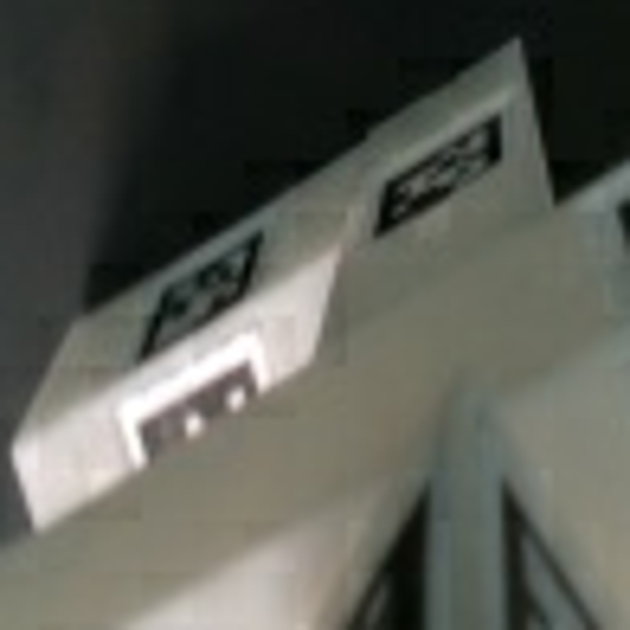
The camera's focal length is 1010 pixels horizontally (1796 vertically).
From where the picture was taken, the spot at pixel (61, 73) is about 19.8 cm away.
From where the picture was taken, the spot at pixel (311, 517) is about 9.7 cm away.
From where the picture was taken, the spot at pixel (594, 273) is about 10.2 cm away.
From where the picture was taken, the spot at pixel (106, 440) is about 17.6 cm away.
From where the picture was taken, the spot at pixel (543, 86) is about 18.5 cm away.
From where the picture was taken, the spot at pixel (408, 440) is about 9.7 cm away.
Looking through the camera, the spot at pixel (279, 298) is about 17.1 cm away.
